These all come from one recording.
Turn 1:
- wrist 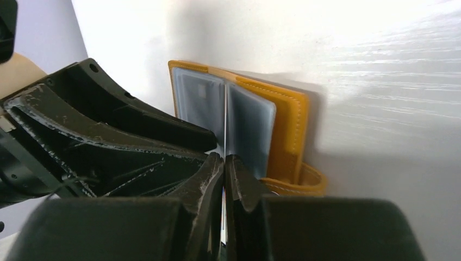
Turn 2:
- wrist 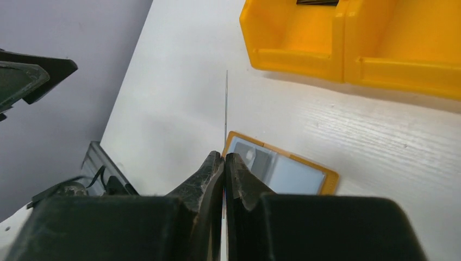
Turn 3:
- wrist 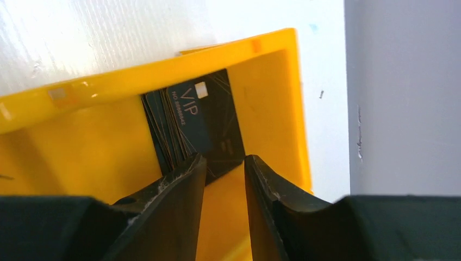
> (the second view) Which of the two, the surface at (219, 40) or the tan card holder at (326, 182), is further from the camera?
The surface at (219, 40)
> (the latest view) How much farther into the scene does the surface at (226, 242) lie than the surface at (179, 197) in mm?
About 70 millimetres
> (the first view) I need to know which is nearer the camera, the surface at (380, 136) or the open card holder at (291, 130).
The surface at (380, 136)
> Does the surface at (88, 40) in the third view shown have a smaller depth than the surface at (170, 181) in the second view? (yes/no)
Yes
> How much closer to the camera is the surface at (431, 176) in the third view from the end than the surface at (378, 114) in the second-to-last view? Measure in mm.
134 millimetres
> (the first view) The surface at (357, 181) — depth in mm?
About 120 millimetres
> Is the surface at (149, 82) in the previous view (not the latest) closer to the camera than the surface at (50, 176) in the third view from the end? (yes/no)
No
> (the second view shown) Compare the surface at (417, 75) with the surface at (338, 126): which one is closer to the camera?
The surface at (417, 75)
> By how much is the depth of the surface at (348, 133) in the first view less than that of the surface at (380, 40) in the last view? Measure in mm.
219 millimetres
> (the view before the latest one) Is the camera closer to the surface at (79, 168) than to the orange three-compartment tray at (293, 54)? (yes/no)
No
